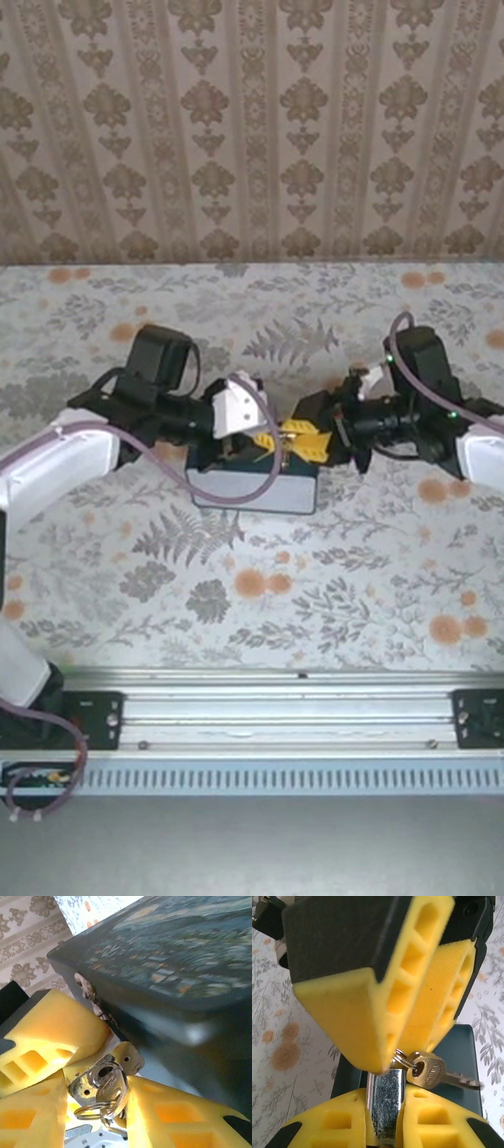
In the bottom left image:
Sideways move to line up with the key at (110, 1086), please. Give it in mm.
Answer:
Right: 5 millimeters.
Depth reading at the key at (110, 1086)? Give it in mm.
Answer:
89 millimeters.
